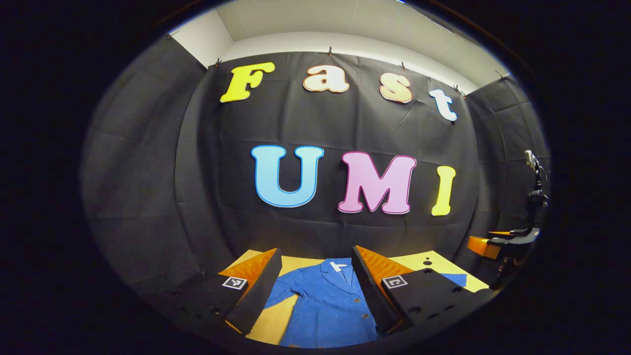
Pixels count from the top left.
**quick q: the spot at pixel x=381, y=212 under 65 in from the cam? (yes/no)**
Yes.

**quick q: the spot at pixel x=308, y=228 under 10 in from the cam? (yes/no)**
No.

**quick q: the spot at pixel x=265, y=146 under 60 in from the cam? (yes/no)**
Yes.

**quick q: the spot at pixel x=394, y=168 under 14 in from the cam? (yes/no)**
No.

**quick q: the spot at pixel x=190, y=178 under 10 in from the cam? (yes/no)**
No.

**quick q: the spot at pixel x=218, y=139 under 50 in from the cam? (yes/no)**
Yes.

